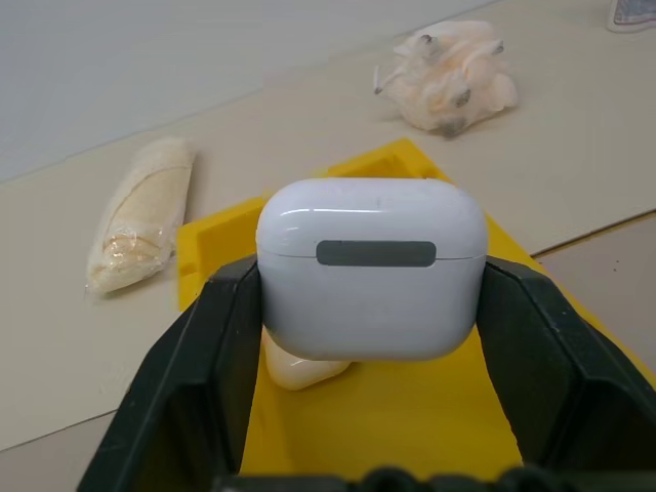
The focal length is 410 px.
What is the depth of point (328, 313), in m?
0.088
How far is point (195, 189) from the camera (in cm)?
35.7
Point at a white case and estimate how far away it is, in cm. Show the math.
Pixel: (369, 269)
Edge pixels: (259, 270), (483, 270)
Apparent span = 483 - 259 = 224 px
True span ≈ 4.8 cm
Distance from the camera = focal length × true span / apparent span = 410 × 4.8 / 224 = 8.8 cm
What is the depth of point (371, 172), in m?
0.199
